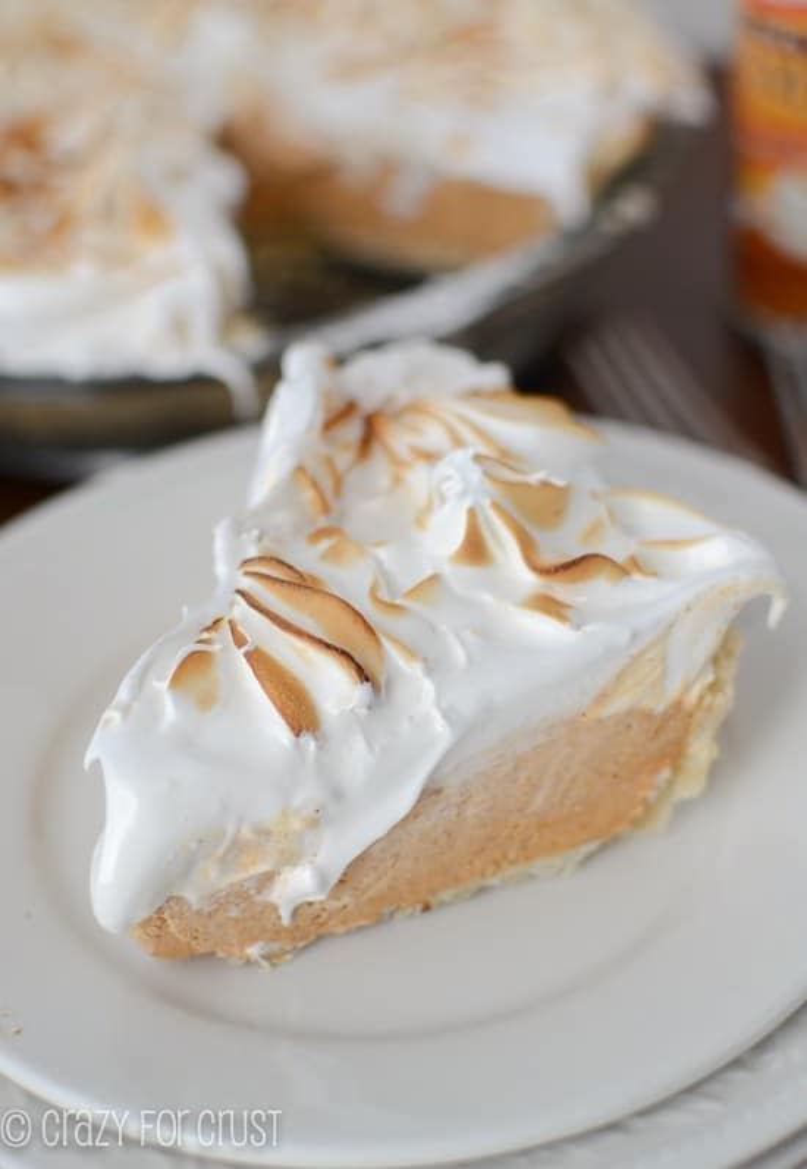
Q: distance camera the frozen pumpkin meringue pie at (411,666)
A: About 33.3 cm.
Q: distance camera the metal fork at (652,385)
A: About 50.5 cm.
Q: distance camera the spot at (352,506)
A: About 36.9 cm.
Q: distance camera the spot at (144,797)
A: About 31.9 cm.
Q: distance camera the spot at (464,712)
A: About 33.2 cm.
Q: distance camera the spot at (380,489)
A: About 37.3 cm.
